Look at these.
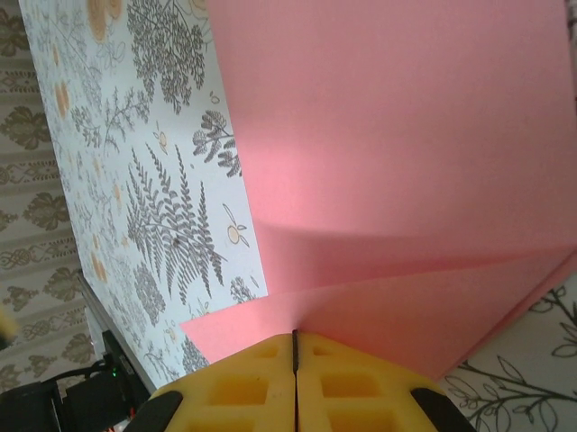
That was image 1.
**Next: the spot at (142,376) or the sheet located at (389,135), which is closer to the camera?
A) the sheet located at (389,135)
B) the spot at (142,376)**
A

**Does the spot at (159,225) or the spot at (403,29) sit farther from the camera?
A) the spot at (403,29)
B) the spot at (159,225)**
B

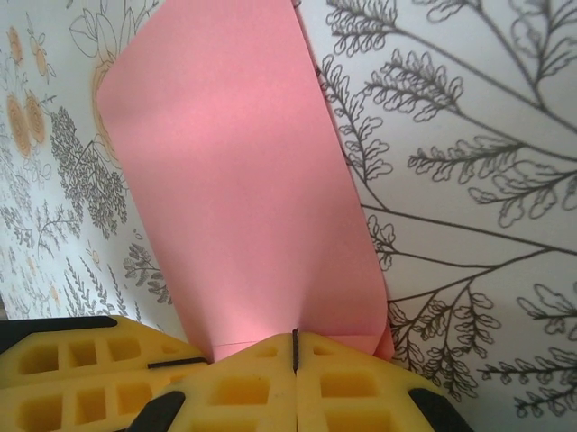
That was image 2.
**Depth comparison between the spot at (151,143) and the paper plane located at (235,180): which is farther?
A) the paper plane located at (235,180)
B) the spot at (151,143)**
B

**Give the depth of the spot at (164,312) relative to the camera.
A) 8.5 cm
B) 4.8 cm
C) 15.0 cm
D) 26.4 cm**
C

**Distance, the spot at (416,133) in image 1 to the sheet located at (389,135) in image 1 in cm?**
0.7 cm

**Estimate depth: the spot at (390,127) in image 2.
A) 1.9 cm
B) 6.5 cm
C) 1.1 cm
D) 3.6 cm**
B

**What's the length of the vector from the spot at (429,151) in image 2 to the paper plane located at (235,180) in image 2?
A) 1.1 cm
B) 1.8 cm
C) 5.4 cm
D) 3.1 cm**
C

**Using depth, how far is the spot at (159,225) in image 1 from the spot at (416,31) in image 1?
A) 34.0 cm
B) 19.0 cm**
B

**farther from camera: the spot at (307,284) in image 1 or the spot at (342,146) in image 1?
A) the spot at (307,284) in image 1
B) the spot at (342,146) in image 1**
A

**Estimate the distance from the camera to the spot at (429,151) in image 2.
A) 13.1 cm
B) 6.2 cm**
B

